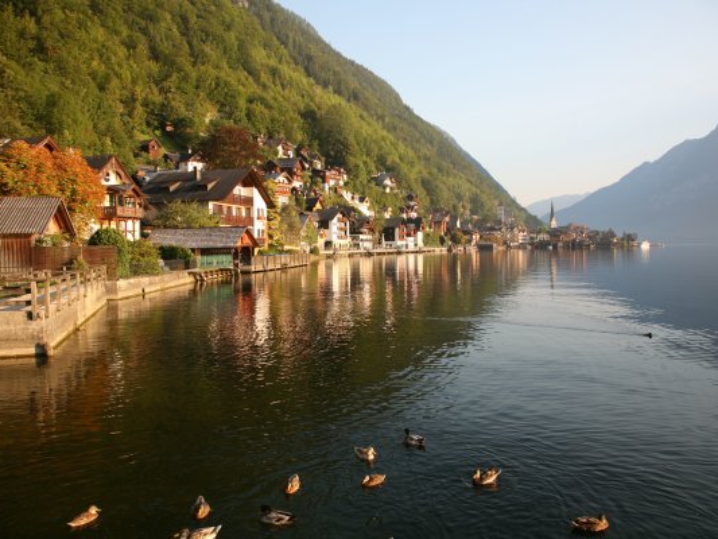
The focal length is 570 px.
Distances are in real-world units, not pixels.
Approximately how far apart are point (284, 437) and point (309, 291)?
4432 cm

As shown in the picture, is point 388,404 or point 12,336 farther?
point 12,336

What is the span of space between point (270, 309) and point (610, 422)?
32.6m

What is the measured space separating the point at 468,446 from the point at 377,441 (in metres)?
2.89

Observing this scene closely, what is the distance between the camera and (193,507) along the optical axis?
45.4ft

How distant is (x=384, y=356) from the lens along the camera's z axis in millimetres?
30842

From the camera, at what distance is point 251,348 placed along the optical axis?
3277 cm

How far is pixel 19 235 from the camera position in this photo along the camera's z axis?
146ft

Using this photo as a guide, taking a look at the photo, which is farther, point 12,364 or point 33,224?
point 33,224

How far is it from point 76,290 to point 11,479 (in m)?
24.8

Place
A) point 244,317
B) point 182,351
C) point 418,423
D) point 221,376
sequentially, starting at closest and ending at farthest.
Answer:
point 418,423, point 221,376, point 182,351, point 244,317

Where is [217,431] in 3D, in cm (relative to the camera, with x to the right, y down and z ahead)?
(-478, 550, 1930)

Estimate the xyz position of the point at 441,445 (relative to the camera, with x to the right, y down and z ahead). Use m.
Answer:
(2.62, 5.61, 18.09)

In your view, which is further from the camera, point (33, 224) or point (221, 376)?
point (33, 224)

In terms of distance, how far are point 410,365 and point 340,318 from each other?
611 inches

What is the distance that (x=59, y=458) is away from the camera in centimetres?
1696

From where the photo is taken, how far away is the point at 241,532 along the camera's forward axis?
512 inches

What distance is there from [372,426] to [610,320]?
32.2m

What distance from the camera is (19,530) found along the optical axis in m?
13.1

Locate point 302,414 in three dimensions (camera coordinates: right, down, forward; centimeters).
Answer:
(-209, 537, 2108)

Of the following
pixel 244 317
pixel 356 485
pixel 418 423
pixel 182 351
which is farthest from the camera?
pixel 244 317

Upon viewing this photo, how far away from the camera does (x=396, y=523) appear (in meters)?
13.4

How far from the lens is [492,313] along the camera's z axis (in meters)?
48.4
